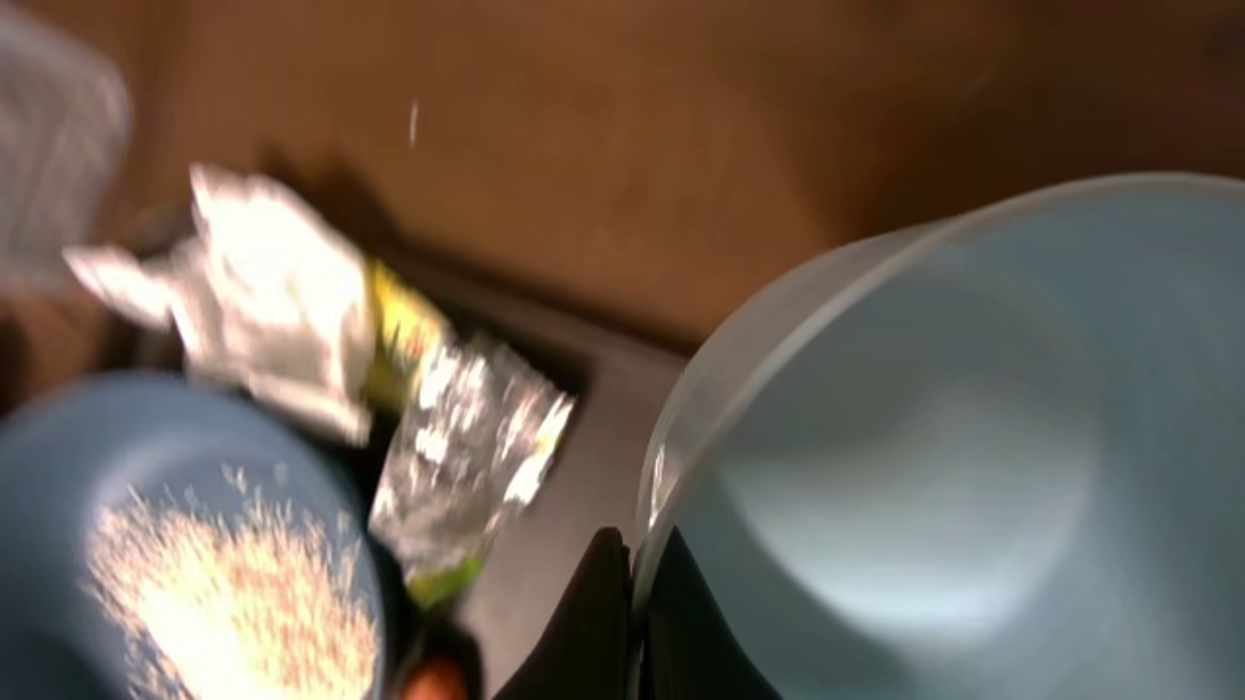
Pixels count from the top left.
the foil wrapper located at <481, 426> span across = 6 cm
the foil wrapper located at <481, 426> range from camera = 26 cm
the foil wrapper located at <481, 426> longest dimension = 10 cm
